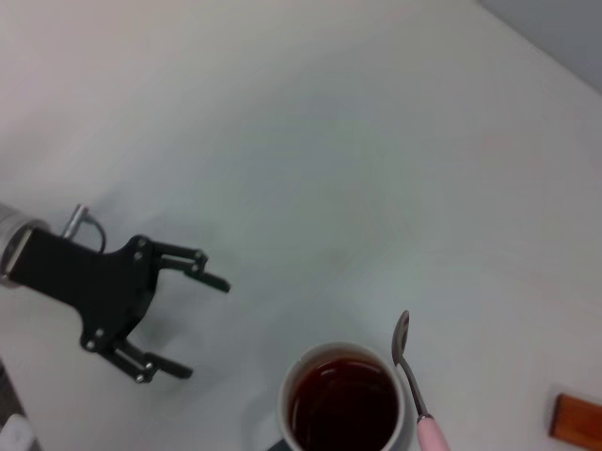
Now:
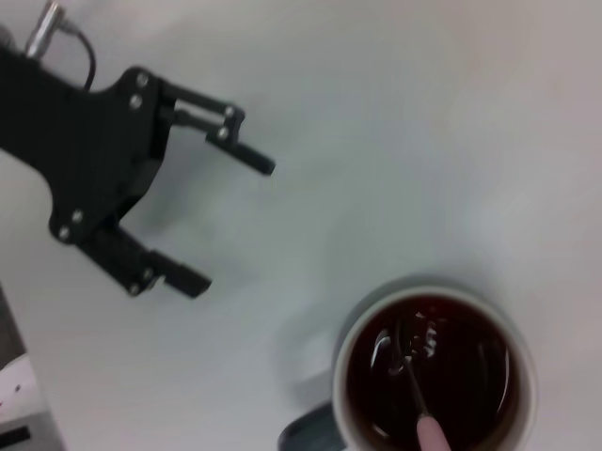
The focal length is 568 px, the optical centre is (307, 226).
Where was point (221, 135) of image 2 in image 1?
[193, 269]
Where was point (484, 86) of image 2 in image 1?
[359, 229]
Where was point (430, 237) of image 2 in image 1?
[340, 328]
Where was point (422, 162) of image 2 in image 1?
[328, 280]
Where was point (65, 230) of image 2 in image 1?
[91, 343]
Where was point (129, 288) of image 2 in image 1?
[136, 378]
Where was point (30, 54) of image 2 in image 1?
[66, 235]
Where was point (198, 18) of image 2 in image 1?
[170, 210]
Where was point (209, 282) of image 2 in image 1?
[191, 370]
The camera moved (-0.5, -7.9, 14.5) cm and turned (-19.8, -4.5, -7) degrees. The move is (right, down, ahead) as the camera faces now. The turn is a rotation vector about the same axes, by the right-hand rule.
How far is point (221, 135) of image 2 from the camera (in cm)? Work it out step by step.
In image 1: (193, 269)
Lens distortion: small
Without the rotation = (193, 269) rotated by (19.8, 4.5, 7) degrees = (243, 58)
Disparity in y = 58 - 135 = -77 px
Pixels from centre = 58 - 226 = -168 px
Depth = (focal length * move down - pixels from centre * move ahead) / disparity = (568 * (-7.9) - (-168) * 14.5) / (-77) = (-4487.2 - (-2436)) / (-77) = -2051.2 / (-77) = 26.6 cm
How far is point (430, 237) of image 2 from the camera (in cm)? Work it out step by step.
In image 1: (340, 328)
Lens distortion: small
Without the rotation = (340, 328) rotated by (19.8, 4.5, 7) degrees = (385, 136)
Disparity in y = 136 - 237 = -101 px
Pixels from centre = 136 - 226 = -90 px
Depth = (focal length * move down - pixels from centre * move ahead) / disparity = (568 * (-7.9) - (-90) * 14.5) / (-101) = (-4487.2 - (-1305)) / (-101) = -3182.2 / (-101) = 31.5 cm
